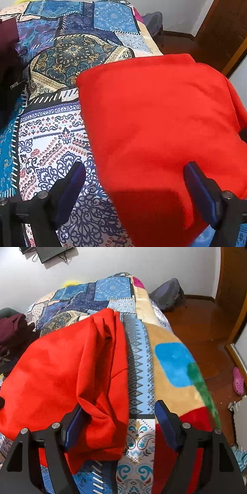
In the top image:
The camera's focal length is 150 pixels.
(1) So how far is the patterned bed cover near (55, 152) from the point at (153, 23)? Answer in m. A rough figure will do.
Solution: 1.41m
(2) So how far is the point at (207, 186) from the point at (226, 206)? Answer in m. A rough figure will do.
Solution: 0.02m
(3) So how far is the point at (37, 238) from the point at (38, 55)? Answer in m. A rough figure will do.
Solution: 0.35m
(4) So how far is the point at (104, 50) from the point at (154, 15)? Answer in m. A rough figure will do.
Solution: 1.24m
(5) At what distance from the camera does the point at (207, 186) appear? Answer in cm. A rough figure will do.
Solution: Close to 8cm.
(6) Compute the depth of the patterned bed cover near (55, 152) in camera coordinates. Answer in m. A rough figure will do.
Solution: Close to 0.20m.
